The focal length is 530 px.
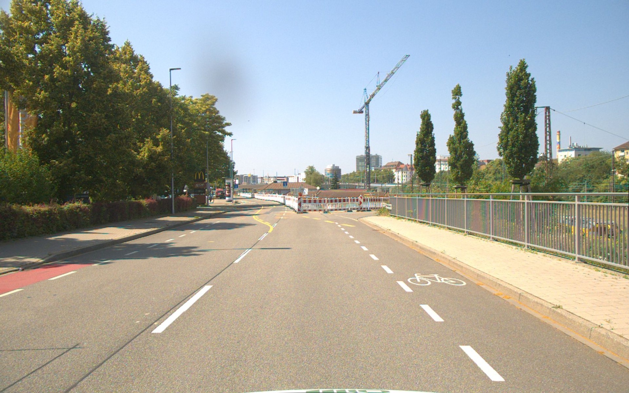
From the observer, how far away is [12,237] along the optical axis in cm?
1676

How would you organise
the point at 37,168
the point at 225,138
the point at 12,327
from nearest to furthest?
the point at 12,327, the point at 37,168, the point at 225,138

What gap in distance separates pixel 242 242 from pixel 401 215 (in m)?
13.9

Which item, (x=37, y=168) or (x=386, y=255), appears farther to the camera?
(x=37, y=168)

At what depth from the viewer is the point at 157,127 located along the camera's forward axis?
124ft

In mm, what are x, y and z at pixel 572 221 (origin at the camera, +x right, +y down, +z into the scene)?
(5116, 553, 10706)

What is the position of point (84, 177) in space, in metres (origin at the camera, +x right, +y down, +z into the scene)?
(-10.78, -0.67, 24.27)

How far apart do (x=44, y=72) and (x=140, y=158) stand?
6.73m

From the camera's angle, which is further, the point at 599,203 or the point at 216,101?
the point at 216,101

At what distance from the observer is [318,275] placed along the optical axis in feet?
33.0

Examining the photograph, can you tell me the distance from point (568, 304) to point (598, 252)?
3.55 meters

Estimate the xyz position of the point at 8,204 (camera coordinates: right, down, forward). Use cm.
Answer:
(-992, 35, 1687)

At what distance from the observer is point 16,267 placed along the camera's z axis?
39.2 ft

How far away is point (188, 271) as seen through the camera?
10.7 metres

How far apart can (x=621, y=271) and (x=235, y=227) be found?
59.2 ft

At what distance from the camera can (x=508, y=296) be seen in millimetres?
7994

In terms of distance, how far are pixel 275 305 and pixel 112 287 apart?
3.33 m

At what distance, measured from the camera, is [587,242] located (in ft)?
33.1

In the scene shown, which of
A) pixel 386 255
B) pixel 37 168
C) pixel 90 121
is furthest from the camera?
pixel 90 121

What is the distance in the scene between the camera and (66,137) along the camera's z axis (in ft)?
86.6

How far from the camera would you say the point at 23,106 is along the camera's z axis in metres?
23.6

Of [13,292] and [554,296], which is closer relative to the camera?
[554,296]

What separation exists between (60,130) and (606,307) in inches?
903
